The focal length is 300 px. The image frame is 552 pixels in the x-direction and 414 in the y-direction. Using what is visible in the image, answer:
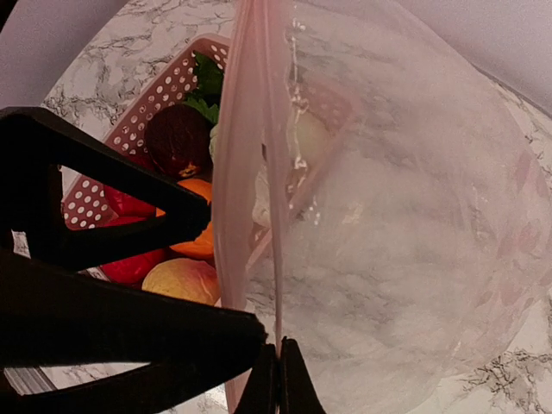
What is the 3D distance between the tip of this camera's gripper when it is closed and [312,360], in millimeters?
210

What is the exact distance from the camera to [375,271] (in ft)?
0.94

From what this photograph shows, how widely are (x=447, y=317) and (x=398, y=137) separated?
211 millimetres

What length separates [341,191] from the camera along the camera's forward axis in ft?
1.03

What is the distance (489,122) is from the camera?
12.25 inches

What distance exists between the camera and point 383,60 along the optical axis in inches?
14.04

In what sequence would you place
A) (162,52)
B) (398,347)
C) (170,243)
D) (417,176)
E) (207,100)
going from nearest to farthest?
(170,243)
(398,347)
(417,176)
(207,100)
(162,52)

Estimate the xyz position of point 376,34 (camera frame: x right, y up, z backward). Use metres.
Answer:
(0.159, 0.253, -0.372)

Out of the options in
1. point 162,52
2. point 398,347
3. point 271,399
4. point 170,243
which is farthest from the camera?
point 162,52

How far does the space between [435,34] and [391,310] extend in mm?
396

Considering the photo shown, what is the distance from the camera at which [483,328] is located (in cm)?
24.9

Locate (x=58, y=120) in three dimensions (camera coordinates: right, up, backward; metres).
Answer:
(-0.076, 0.030, -0.085)

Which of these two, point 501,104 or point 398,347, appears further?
point 501,104

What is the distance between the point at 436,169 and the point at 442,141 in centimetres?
4.0

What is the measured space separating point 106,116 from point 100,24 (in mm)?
327

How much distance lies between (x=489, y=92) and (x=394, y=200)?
23.6cm

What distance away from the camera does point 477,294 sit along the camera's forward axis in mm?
261

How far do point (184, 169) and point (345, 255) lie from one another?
18.6cm

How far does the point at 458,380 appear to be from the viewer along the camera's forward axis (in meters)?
0.24

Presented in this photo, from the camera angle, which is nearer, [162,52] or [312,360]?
[312,360]

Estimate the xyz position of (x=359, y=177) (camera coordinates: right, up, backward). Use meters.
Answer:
(0.099, 0.030, -0.316)

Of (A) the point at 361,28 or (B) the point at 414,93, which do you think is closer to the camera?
(B) the point at 414,93

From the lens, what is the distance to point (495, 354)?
23.7cm

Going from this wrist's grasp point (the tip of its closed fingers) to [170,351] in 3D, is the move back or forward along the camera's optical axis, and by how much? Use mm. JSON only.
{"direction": "back", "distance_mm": 48}

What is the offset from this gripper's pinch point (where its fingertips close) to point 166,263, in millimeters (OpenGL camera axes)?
(-92, -1, -158)

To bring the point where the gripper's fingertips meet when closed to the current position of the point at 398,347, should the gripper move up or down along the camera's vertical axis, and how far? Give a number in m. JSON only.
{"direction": "down", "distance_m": 0.094}

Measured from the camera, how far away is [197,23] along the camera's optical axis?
42.8 cm
